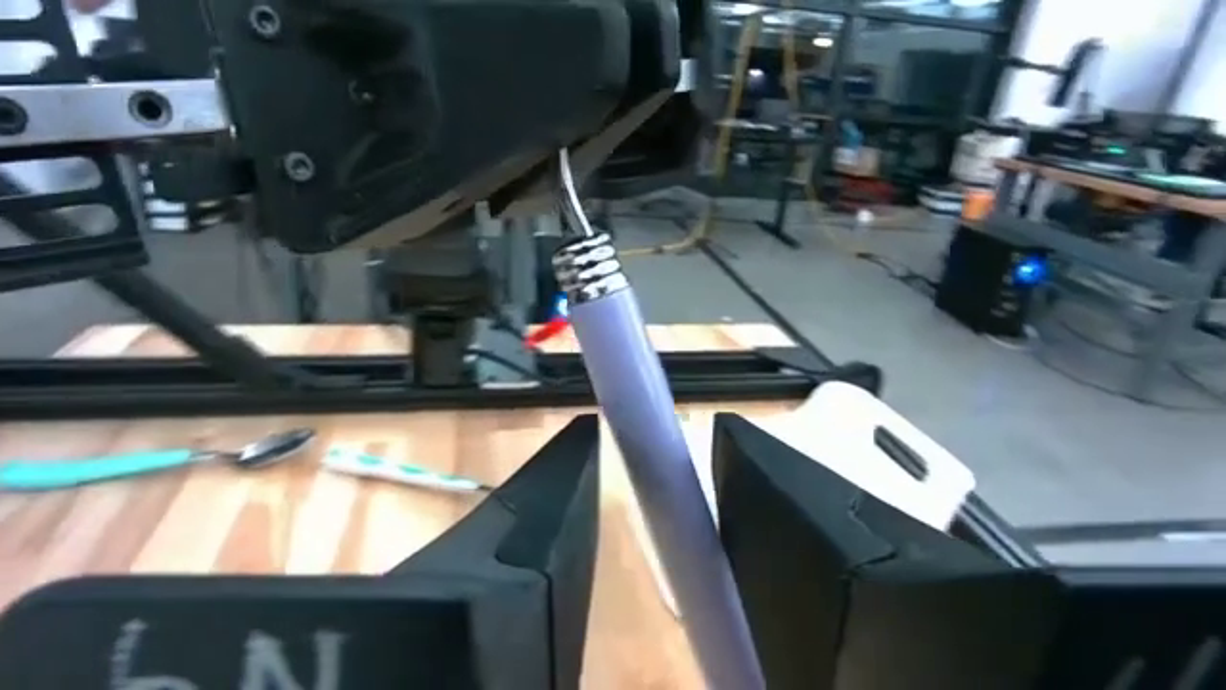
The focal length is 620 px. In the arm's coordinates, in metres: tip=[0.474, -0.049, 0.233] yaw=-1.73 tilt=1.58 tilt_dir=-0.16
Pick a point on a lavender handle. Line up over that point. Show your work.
Lavender handle: pixel (646, 439)
Going straight down, the gripper lands at: (673, 446)
Offset right in the image ≈ -0.006 m
Offset up in the image ≈ -0.006 m
Image right, in the arm's axes = (cos(yaw), sin(yaw)) = (cos(-1.73), sin(-1.73)) = (-0.159, -0.987)
Image up, in the arm's axes = (-sin(yaw), cos(yaw)) = (0.987, -0.159)
Move = offset right × image right + offset up × image up = -0.006 × (-0.159, -0.987) + (-0.006) × (0.987, -0.159) = (-0.005, 0.007) m
Goal = tip + move = (0.474, -0.049) + (-0.005, 0.007) = (0.469, -0.042) m
Length of the move = √((-0.005)² + 0.007²) = 0.009 m
Lined up already (within 0.02 m)? 0.009 < 0.02, so yes
